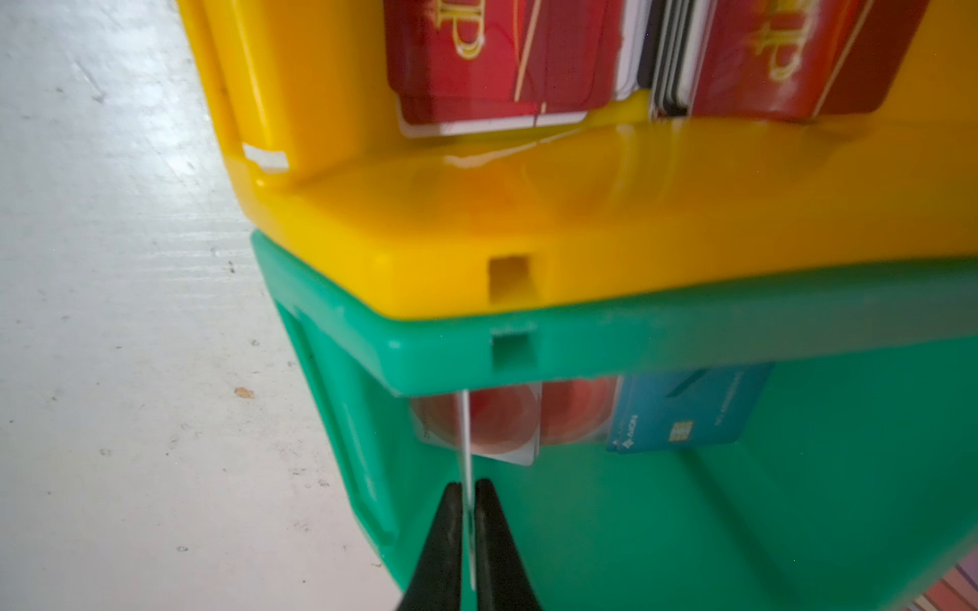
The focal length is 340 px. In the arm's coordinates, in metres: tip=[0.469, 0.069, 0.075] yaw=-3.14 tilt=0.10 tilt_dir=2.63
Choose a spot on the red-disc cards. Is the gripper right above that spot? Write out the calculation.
Red-disc cards: at (503, 423)
Where the gripper would land: (455, 356)
Offset right in the image ≈ 0.018 m
Offset up in the image ≈ -0.016 m
Image right, in the arm's axes = (cos(yaw), sin(yaw)) = (cos(-3.14), sin(-3.14)) = (-1.000, -0.002)
Image up, in the arm's axes = (-sin(yaw), cos(yaw)) = (0.002, -1.000)
Move = offset right · image right + offset up · image up = 0.018 · (-1.000, -0.002) + (-0.016) · (0.002, -1.000) = (-0.018, 0.016) m
New position = tip + move = (0.469, 0.069) + (-0.018, 0.016) = (0.451, 0.085) m
Length of the move = √((-0.018)² + 0.016²) = 0.024 m
Lined up (within 0.02 m)? 0.024 ≥ 0.02, so no
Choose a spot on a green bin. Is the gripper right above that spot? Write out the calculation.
Green bin: at (635, 339)
Where the gripper would land: (455, 356)
Offset right in the image ≈ 0.021 m
Offset up in the image ≈ 0.063 m
Image right, in the arm's axes = (cos(yaw), sin(yaw)) = (cos(-3.14), sin(-3.14)) = (-1.000, -0.002)
Image up, in the arm's axes = (-sin(yaw), cos(yaw)) = (0.002, -1.000)
Move = offset right · image right + offset up · image up = 0.021 · (-1.000, -0.002) + 0.063 · (0.002, -1.000) = (-0.021, -0.063) m
New position = tip + move = (0.469, 0.069) + (-0.021, -0.063) = (0.448, 0.006) m
Length of the move = √((-0.021)² + (-0.063)²) = 0.066 m
Lined up (within 0.02 m)? 0.066 ≥ 0.02, so no
